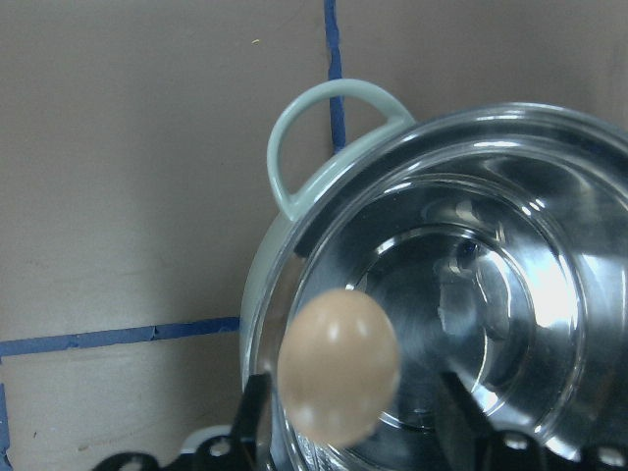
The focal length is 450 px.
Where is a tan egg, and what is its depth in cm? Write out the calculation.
Pixel: (339, 353)
Edges: (338, 289), (338, 446)
Span in pixels = 446 - 289 = 157 px
True span ≈ 7.5 cm
Depth = focal length × true span / span in pixels = 450 × 7.5 / 157 = 21.5 cm
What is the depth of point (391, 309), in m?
0.300
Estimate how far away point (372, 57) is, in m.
0.346
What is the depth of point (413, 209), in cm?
27.8
